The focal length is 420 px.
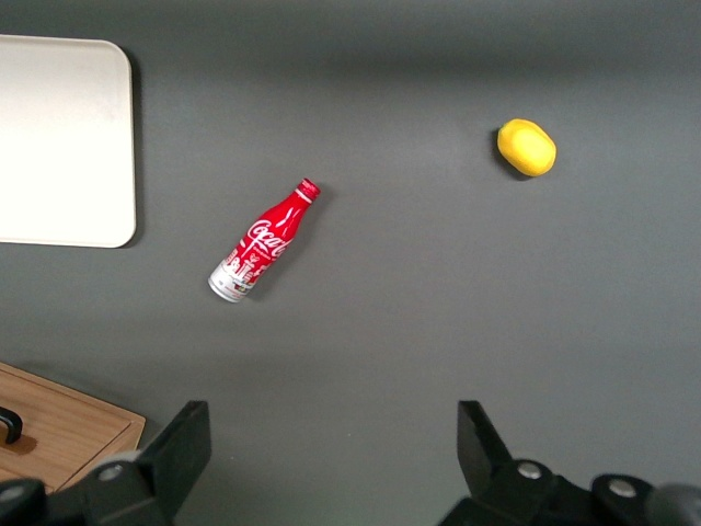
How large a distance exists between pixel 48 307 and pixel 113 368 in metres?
0.125

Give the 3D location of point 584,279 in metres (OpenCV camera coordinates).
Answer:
(0.323, 0.023, 0.593)

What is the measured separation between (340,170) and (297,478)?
0.466m

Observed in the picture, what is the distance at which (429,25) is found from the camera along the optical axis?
0.536 meters

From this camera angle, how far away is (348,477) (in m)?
0.643

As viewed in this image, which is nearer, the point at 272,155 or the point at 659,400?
the point at 272,155

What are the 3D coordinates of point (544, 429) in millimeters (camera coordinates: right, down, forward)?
(286, 249, 632)

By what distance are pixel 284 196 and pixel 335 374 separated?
264mm

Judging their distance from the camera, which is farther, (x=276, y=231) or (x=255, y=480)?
(x=255, y=480)

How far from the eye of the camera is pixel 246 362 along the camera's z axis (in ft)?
2.006

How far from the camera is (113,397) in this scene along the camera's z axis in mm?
621

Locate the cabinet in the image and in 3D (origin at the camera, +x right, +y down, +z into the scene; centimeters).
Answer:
[66,433], at (-37.5, 22.0, 54.2)

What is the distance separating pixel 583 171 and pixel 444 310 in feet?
0.874

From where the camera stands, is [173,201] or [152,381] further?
[152,381]

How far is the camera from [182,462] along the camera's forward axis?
119 millimetres

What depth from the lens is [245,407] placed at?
623 mm

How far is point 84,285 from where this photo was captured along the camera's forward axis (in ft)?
1.940

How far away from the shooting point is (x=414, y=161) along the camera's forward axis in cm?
56.5
